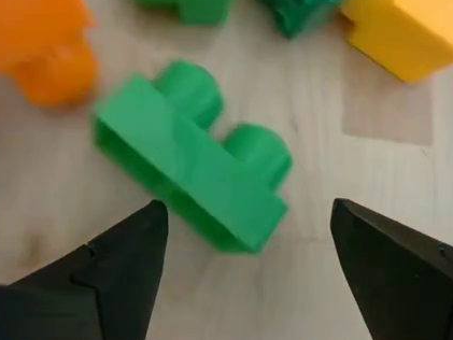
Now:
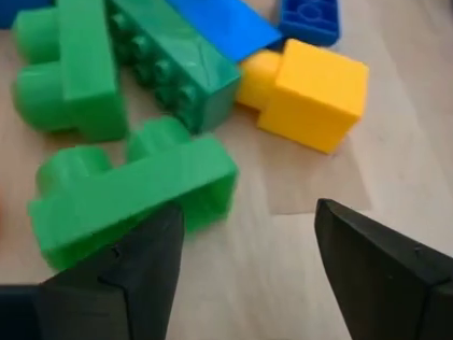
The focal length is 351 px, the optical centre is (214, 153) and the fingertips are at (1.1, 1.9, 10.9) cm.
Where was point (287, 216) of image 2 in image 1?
[357, 137]
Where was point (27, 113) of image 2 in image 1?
out of view
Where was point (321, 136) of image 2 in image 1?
[409, 65]
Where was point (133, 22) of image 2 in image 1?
out of view
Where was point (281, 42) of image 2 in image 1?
out of view
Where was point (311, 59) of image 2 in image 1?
out of view
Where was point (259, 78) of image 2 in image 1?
out of view
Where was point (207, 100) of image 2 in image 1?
[319, 4]
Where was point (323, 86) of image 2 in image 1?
[439, 14]
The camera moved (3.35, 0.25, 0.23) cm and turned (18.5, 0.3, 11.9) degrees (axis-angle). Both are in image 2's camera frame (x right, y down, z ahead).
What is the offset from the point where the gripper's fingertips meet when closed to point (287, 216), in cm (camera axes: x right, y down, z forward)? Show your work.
In image 1: (357, 137)
Lens distortion: small
Corrected for the turn = (357, 137) rotated by (-18.5, -0.3, -11.9) degrees = (364, 222)
Disparity in x = 364 − 287 = 77 px
Pixels from centre = 364 − 214 = 150 px
Depth = (focal length × move right − pixels from centre × move ahead) ÷ disparity = (351 × 3.35 − 150 × 0.23) ÷ 77 = (1175.85 − 34.5) ÷ 77 = 1141.35 ÷ 77 = 14.8 cm
Right of the camera = (x − centre x) × depth ÷ focal length = (287 − 214) × 14.8 ÷ 351 = 3.1 cm
Down from the camera = (y − centre y) × depth ÷ focal length = (216 − 153) × 14.8 ÷ 351 = 2.7 cm
Offset = (right, down, depth) − fingertips = (3.1, 2.7, 14.8) − (1.1, 1.9, 10.9) = (2.0, 0.8, 3.9) cm
Between the fingers? no
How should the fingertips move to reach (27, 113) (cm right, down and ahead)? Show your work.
In image 1: out of view, so can't triangulate
Depth by eye ≈ 12.9 cm
Right of the camera = (x − centre x) × depth ÷ focal length = (27 − 214) × 12.9 ÷ 351 = -6.9 cm
Down from the camera = (y − centre y) × depth ÷ focal length = (113 − 153) × 12.9 ÷ 351 = -1.5 cm
Offset = (right, down, depth) − fingertips = (-6.9, -1.5, 12.9) − (1.1, 1.9, 10.9) = (-8.0, -3.4, 2.0) cm
Between the fingers? no
